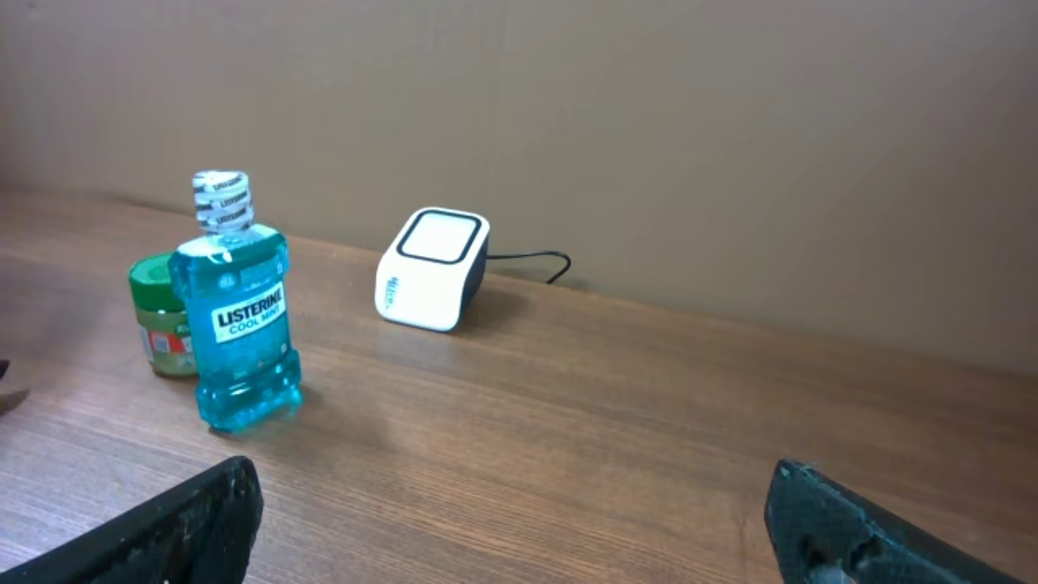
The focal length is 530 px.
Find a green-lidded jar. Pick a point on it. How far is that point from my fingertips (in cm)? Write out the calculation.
Where the fingertips would meet: pixel (512, 483), depth ≈ 9.5 cm
Green-lidded jar: pixel (156, 302), depth ≈ 38.2 cm
Forward = object depth − fingertip depth = 38.2 − 9.5 = 28.7 cm
Right of the fingertips ≈ -26.2 cm
Down from the fingertips ≈ -2.6 cm
Total distance = √(forward² + right² + down²) = √(28.7² + (-26.2)² + (-2.6)²) = 38.9 cm
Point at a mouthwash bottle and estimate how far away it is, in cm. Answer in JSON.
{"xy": [229, 266], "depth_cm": 32.4}
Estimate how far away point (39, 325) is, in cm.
46.5
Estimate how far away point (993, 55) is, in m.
0.474
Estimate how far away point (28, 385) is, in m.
0.390
